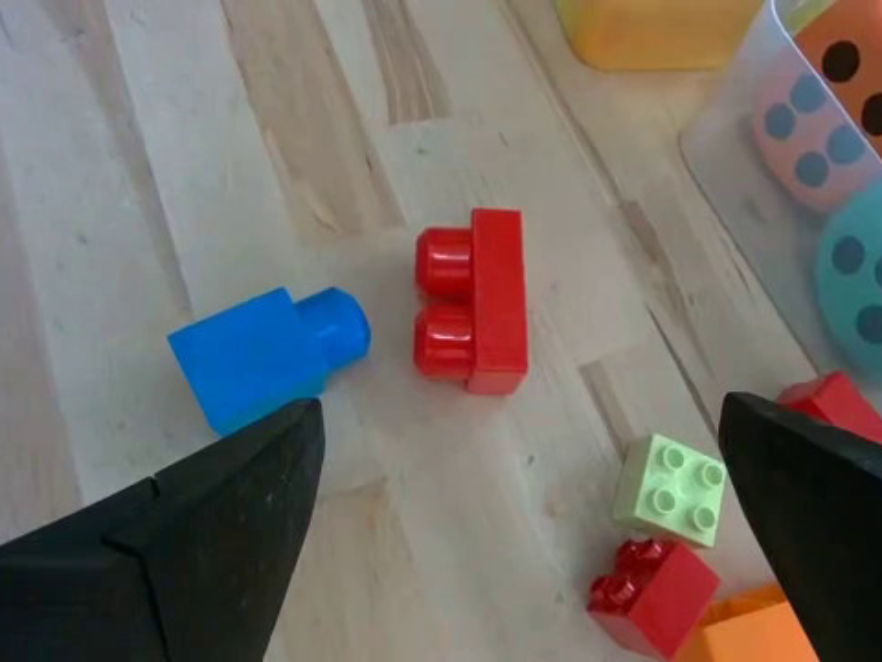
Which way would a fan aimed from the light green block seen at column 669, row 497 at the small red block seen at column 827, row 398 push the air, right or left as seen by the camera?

right

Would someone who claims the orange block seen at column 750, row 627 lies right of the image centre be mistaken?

no

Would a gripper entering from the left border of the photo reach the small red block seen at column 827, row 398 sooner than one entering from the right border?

no

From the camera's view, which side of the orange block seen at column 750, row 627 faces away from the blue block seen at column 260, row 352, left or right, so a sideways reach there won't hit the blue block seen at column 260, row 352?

right

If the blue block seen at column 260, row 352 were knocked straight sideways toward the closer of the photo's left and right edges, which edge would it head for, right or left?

left

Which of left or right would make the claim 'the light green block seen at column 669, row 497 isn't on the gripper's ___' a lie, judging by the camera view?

right

